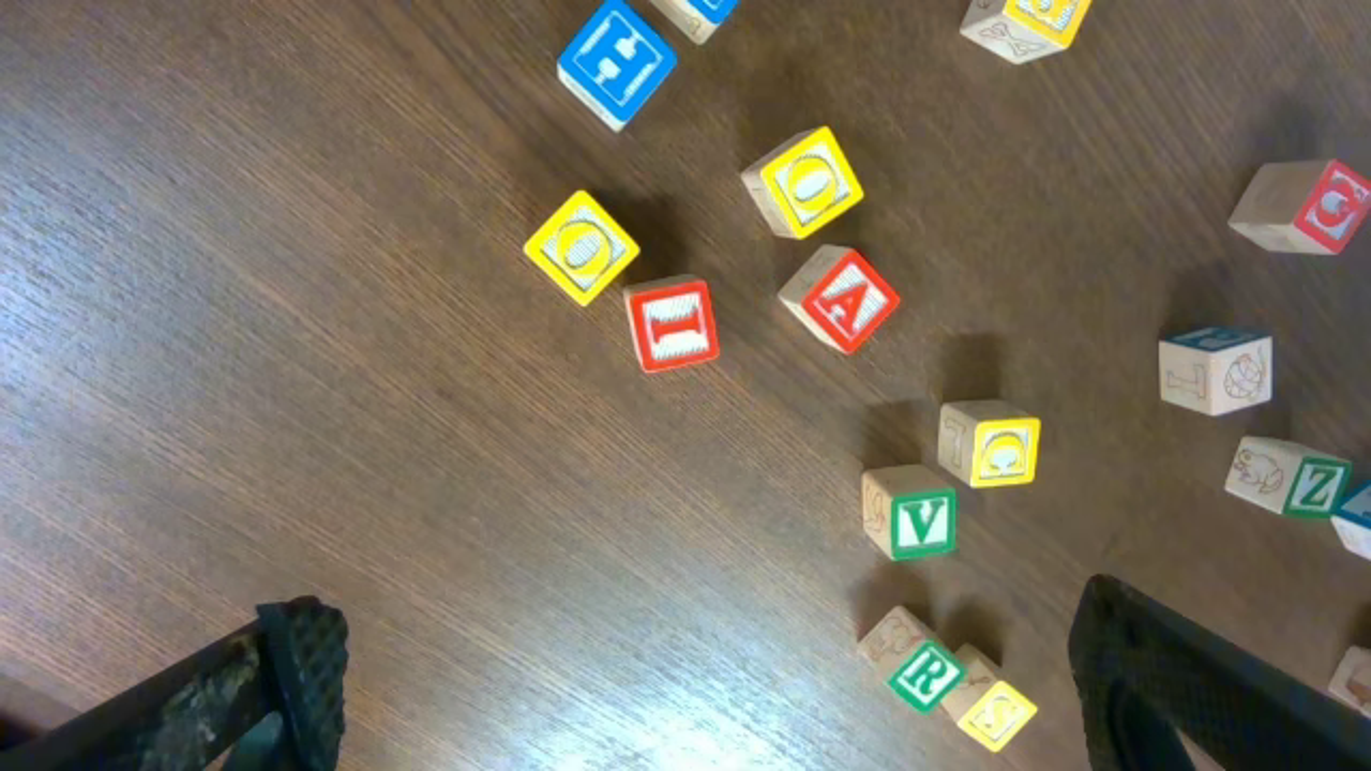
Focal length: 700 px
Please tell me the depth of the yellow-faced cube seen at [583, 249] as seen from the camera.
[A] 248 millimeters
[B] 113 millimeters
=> [A]
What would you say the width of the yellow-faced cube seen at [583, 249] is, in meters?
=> 0.031 meters
